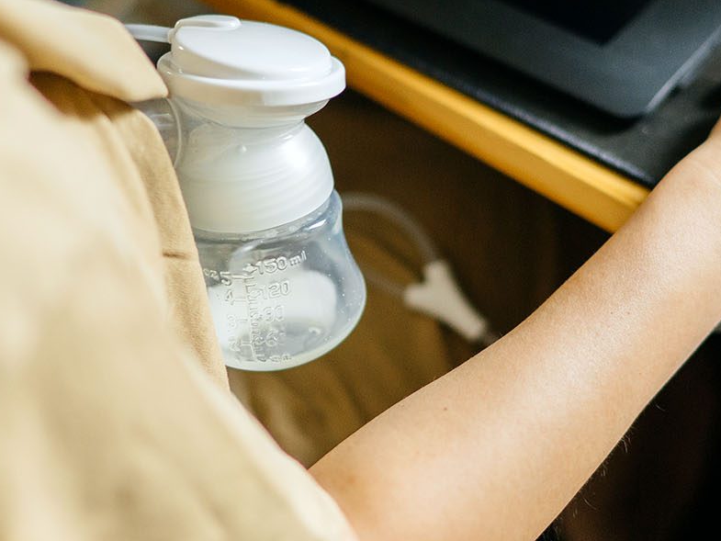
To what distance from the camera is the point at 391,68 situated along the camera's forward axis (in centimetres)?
69

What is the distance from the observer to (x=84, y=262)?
31 cm

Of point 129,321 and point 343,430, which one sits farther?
point 343,430

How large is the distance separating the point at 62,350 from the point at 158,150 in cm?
14

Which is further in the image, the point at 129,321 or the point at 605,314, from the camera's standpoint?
the point at 605,314

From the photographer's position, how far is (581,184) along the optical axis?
636mm

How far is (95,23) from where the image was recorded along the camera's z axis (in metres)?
0.40

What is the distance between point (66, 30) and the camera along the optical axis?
37 centimetres

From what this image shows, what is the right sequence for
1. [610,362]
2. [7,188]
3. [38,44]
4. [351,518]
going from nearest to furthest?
[7,188] → [38,44] → [351,518] → [610,362]

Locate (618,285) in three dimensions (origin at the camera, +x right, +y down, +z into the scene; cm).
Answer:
(13, 1, 55)

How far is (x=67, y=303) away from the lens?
309 millimetres

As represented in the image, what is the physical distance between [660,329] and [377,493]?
0.59ft

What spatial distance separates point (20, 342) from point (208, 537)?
10 cm

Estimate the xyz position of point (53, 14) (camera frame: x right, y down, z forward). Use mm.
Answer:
(-106, -89, 370)

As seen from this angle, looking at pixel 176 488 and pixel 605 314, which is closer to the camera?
pixel 176 488

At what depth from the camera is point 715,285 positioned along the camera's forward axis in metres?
0.56

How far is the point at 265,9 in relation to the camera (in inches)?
28.8

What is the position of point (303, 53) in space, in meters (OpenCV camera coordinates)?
(-0.03, -0.10, 0.50)

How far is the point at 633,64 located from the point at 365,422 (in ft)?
0.94

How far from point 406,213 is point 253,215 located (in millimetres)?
263

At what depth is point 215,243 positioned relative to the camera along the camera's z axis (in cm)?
57

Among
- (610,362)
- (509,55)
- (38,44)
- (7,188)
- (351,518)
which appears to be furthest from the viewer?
(509,55)

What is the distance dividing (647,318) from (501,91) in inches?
7.8
